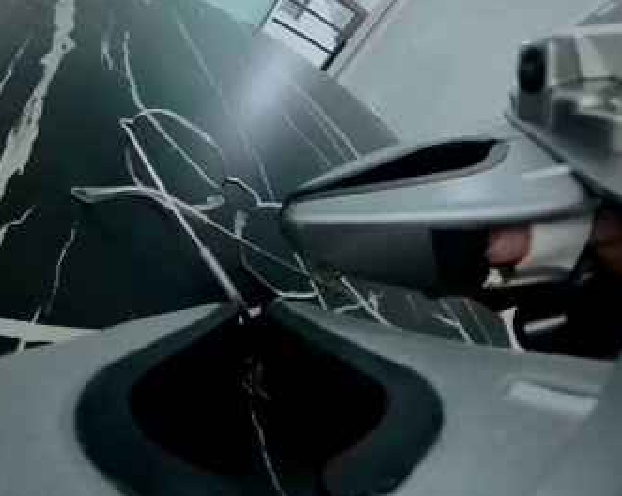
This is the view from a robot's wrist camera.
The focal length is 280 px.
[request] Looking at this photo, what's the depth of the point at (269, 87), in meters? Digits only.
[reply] 0.310
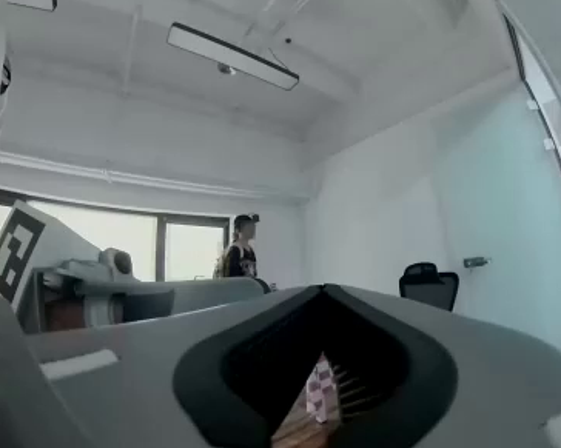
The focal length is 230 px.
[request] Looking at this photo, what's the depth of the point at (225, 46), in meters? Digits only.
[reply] 1.537
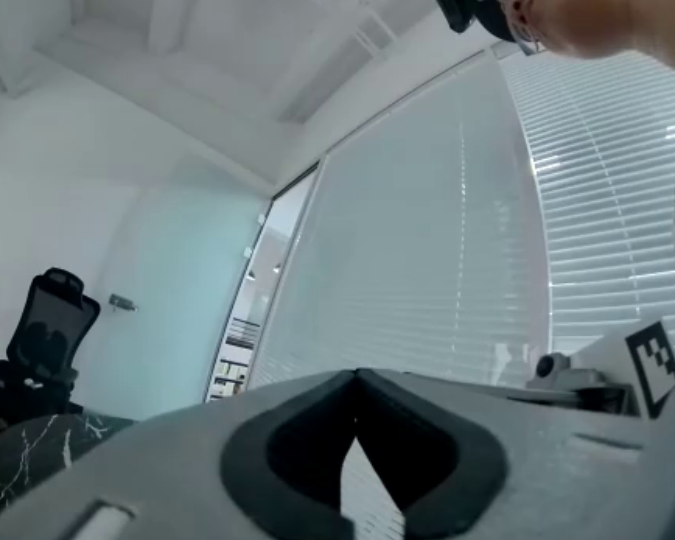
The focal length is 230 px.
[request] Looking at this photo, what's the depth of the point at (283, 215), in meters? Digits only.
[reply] 2.438
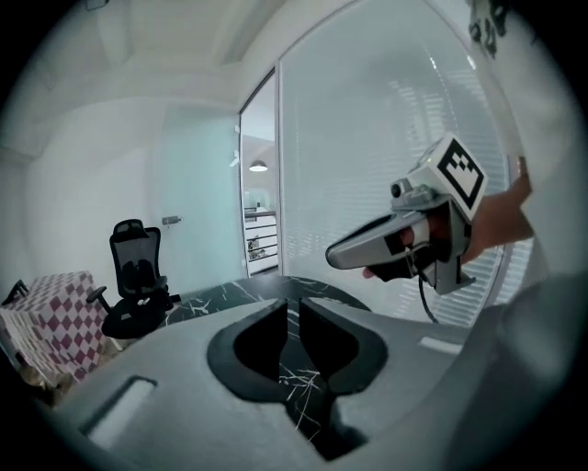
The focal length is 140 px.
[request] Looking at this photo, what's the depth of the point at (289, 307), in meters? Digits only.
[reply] 0.504
